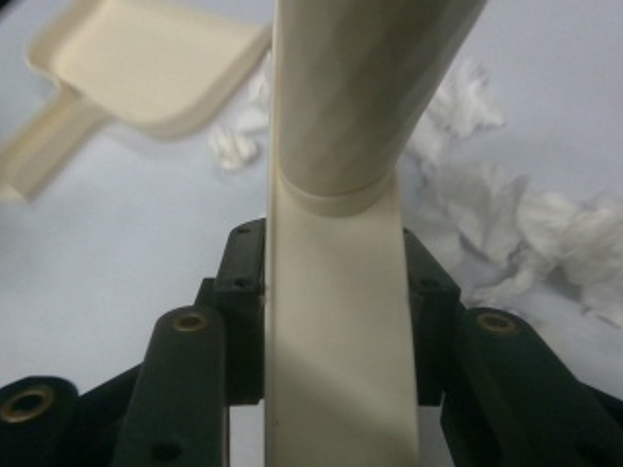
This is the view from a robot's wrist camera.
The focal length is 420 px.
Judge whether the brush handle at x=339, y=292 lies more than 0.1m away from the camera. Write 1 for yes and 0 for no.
0

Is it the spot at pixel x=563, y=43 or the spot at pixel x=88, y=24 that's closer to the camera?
the spot at pixel x=563, y=43

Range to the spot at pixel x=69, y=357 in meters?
0.193m

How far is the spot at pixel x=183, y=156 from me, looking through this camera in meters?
0.235m

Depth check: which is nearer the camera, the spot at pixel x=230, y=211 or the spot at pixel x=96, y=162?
the spot at pixel x=230, y=211

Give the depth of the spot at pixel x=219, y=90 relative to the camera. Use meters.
0.236m

